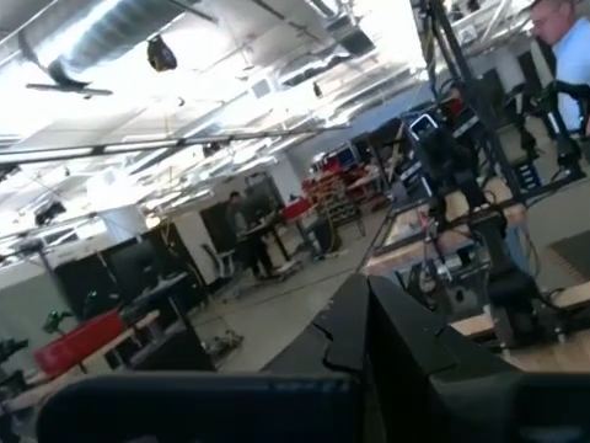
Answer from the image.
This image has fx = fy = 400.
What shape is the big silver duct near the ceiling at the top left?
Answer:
It is a long, round tube.
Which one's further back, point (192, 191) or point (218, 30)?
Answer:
point (192, 191)
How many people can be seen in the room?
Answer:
Two.
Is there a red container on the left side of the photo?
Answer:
Yes, there is.
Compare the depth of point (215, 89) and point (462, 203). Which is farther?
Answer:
point (215, 89)
